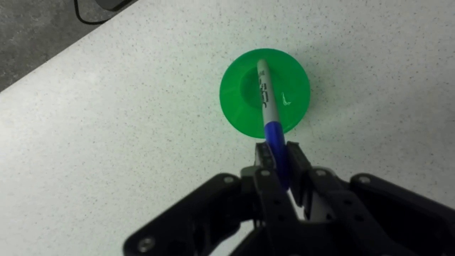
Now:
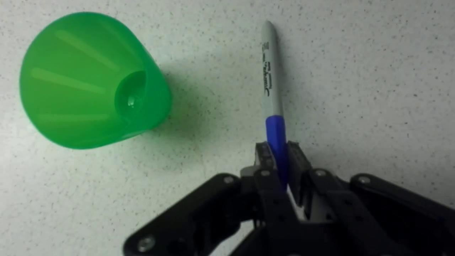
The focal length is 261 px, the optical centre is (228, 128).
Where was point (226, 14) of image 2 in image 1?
[320, 10]
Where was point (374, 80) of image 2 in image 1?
[437, 50]
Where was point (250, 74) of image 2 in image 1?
[342, 57]
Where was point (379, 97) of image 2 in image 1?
[440, 63]
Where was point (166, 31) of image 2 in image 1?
[273, 31]
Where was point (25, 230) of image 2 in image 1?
[188, 187]
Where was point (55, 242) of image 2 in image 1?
hidden
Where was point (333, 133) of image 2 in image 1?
[406, 92]
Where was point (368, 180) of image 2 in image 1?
on the gripper
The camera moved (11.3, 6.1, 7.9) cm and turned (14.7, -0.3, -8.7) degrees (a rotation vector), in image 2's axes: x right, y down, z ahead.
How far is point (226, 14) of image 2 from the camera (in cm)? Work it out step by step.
Same point in image 1: (320, 10)
Lens distortion: small
With the camera's turn undone = (320, 10) rotated by (-14.7, 0.3, 8.7) degrees = (326, 97)
Parallax in x = 326 - 226 = 100 px
Pixels from centre = 326 - 228 = 98 px
Depth = (focal length × move right - pixels from centre × move ahead) / parallax = (261 × 11.3 - 98 × 7.9) / 100 = (2949.3 - 774.2) / 100 = 2175.1 / 100 = 21.8 cm
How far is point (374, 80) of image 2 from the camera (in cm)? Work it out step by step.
Same point in image 1: (437, 50)
Lens distortion: small
With the camera's turn undone = (437, 50) rotated by (-14.7, 0.3, 8.7) degrees = (438, 150)
Parallax in y = 150 - 80 = 70 px
Pixels from centre = 150 - 128 = 22 px
Depth = (focal length × move down - pixels from centre × move ahead) / parallax = (261 × 6.1 - 22 × 7.9) / 70 = (1592.1 - 173.8) / 70 = 1418.3 / 70 = 20.3 cm
